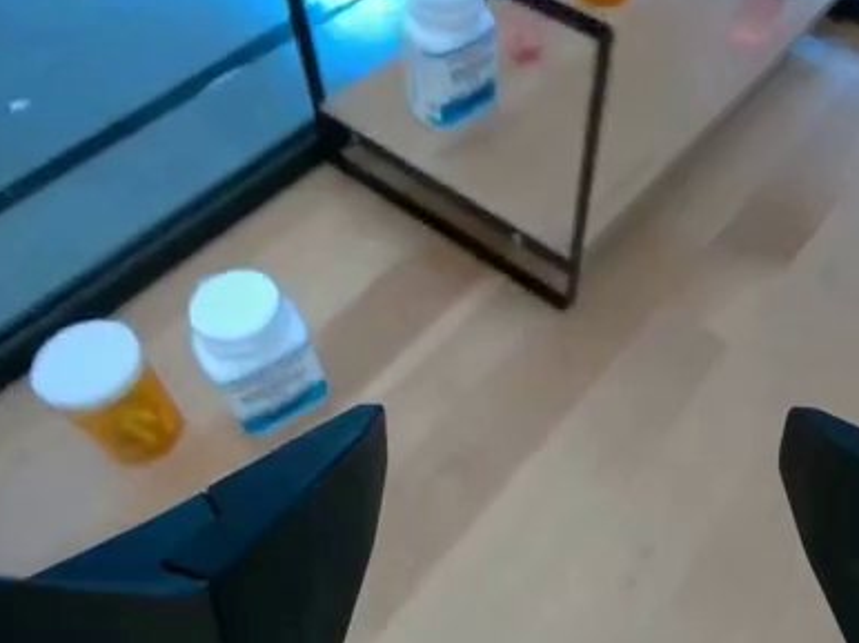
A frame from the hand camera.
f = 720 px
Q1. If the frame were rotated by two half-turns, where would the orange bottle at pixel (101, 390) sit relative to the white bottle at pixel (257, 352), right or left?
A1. left

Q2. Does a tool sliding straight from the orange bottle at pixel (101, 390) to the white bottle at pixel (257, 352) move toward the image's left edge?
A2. no

